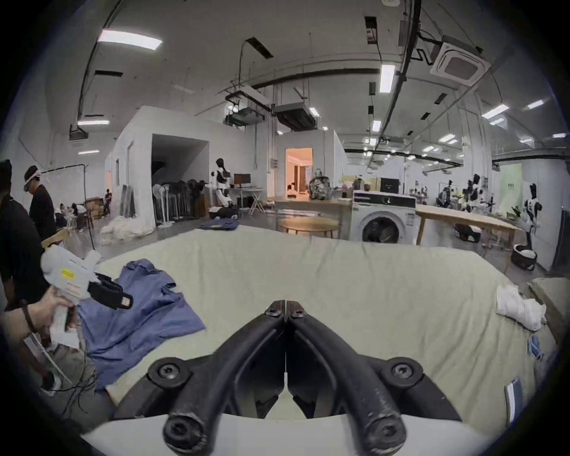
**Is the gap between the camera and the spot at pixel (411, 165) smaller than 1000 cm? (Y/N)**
Y

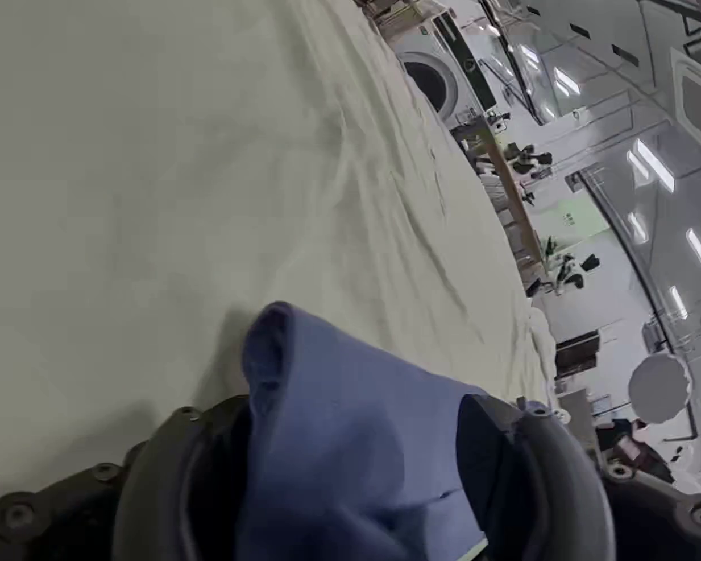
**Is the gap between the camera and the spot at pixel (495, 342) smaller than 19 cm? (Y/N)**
N

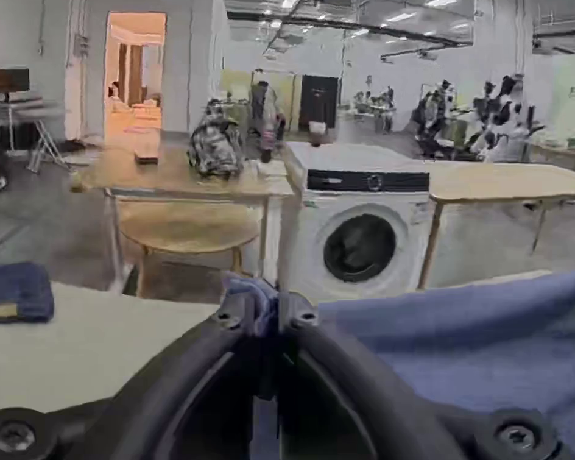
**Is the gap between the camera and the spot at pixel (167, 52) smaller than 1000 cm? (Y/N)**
Y

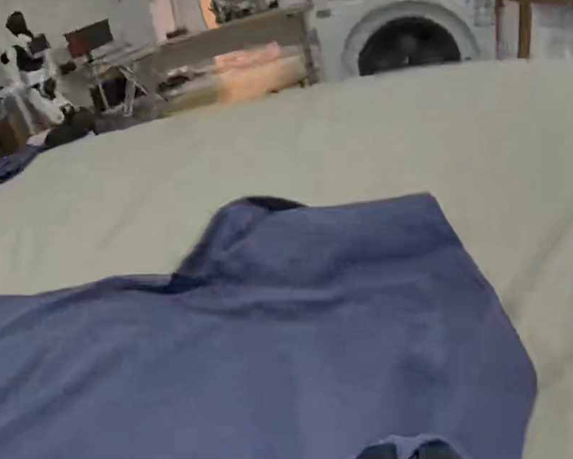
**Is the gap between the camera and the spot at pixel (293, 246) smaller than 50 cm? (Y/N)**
Y

